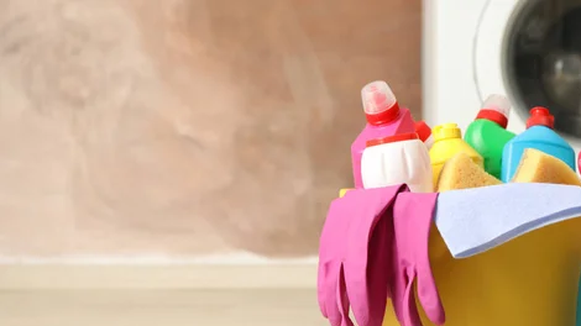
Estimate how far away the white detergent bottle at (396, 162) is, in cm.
195.4
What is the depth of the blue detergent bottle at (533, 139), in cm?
202.4
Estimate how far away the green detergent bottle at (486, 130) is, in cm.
208.0
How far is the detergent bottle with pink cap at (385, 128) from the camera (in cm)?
199.1
